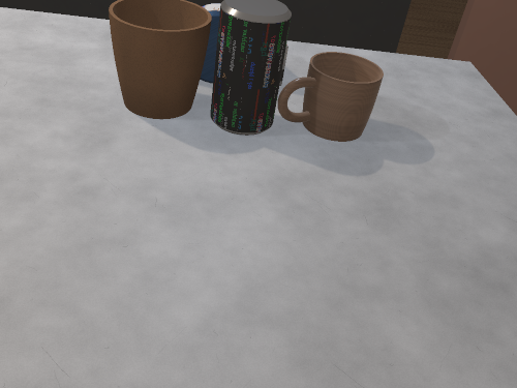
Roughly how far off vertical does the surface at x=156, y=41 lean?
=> 3°
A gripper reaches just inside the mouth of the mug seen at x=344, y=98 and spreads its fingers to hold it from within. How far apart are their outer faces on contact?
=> 70 mm
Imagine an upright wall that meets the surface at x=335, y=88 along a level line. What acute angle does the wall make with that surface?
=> 0°
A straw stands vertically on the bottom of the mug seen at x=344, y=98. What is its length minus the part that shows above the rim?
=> 65 mm
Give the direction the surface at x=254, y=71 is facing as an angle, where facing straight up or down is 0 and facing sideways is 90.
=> 90°
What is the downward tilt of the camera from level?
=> 36°
